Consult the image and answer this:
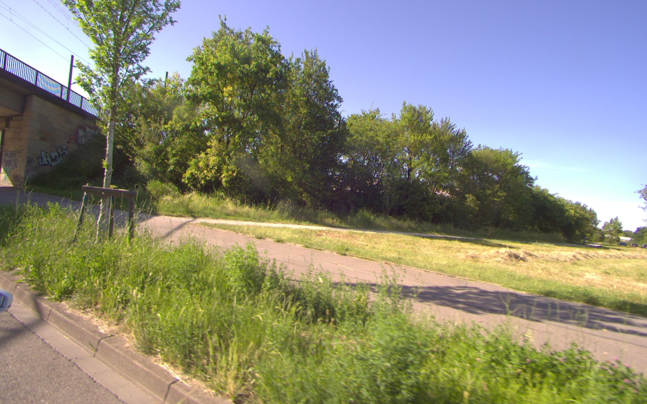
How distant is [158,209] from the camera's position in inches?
565

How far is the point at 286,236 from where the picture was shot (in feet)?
35.4

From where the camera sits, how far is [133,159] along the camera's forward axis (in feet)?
73.4

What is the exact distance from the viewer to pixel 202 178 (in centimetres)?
1829

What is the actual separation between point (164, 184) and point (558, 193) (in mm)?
60285

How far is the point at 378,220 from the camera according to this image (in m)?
23.3

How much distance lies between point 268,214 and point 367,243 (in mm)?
6845

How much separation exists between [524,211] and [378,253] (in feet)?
132

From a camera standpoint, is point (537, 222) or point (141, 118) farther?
point (537, 222)

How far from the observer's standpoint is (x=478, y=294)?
6.27 metres

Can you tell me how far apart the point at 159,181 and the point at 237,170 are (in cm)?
548

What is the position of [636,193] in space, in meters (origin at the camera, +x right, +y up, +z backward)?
(35.32, 1.95, -37.67)

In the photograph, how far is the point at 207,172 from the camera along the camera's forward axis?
18521mm

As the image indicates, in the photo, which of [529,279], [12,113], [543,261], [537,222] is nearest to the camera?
[529,279]

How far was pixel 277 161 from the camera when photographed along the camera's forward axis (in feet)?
72.4

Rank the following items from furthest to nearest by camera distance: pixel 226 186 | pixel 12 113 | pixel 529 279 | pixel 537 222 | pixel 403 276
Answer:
pixel 537 222 → pixel 12 113 → pixel 226 186 → pixel 529 279 → pixel 403 276

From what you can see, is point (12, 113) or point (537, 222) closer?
point (12, 113)

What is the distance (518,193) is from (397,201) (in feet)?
66.4

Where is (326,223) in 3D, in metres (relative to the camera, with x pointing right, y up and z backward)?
(0.07, -0.66, -19.18)

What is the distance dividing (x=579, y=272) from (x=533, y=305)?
663cm

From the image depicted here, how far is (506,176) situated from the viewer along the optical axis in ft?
134

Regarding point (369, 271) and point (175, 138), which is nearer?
point (369, 271)

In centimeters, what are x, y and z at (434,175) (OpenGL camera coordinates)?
(998, 309, -3042)
